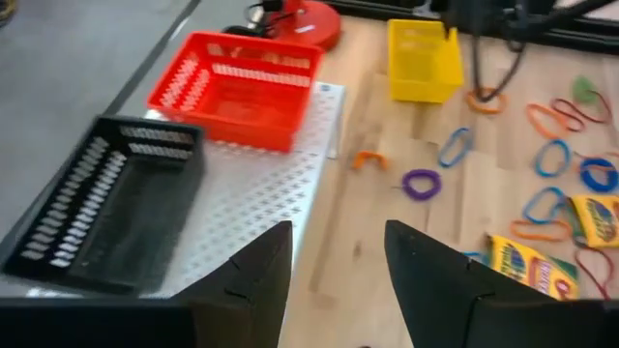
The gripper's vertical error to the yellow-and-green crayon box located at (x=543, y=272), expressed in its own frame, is 18.2 cm down.
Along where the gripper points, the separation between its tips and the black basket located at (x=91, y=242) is 15.3 cm.
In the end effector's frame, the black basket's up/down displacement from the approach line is 10.0 cm down.
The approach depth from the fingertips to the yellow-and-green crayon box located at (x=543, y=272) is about 21.9 cm.
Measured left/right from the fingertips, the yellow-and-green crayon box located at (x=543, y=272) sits 27.0 cm to the right.
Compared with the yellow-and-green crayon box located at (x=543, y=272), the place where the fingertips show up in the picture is higher.
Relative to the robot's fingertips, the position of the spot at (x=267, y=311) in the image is lower.
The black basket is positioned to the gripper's left.
